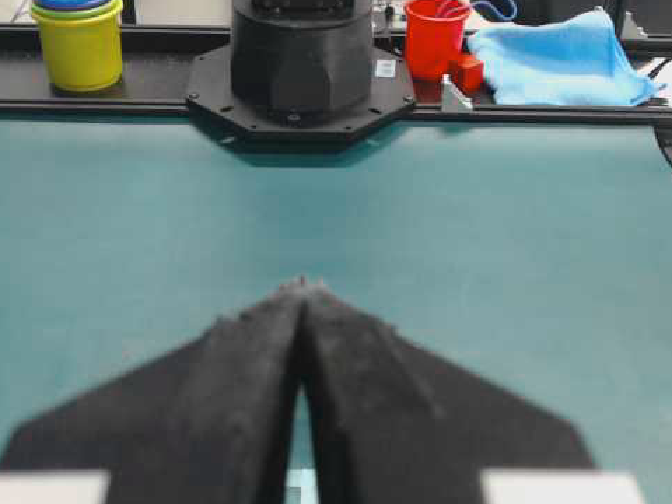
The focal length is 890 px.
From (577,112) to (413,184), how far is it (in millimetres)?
167

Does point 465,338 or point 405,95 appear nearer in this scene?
point 465,338

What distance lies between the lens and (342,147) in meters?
0.64

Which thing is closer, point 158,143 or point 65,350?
point 65,350

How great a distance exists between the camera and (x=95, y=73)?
0.71 meters

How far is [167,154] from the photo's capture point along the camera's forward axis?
63.3 centimetres

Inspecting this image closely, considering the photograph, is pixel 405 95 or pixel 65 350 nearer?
pixel 65 350

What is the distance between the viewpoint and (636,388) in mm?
456

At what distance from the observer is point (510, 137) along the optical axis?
0.67 metres

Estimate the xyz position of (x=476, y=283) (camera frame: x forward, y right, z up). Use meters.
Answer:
(0.524, 0.082, -0.018)

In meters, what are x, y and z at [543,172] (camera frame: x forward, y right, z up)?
(0.633, 0.145, 0.055)

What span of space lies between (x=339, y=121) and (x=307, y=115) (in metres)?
0.02

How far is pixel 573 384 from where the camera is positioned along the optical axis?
0.46 meters

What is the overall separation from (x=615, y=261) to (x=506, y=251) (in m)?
0.07

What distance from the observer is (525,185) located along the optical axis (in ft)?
2.03

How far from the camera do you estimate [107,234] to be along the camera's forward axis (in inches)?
21.59

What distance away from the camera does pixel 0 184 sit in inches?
23.36

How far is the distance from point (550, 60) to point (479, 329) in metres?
0.36

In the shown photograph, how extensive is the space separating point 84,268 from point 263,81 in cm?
19.3

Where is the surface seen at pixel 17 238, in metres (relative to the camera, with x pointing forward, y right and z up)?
(0.541, -0.197, 0.008)

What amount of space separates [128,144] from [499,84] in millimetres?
301
